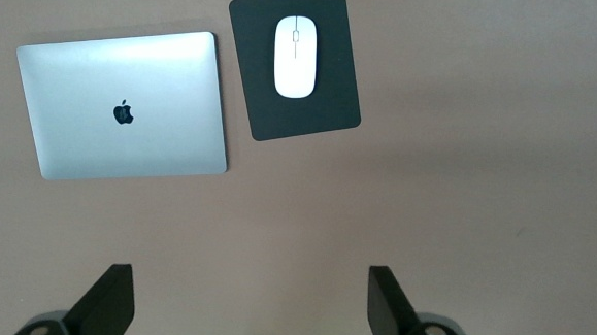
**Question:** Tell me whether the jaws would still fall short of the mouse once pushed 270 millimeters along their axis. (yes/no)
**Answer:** Yes

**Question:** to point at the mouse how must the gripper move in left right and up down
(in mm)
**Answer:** right by 39, then up by 158

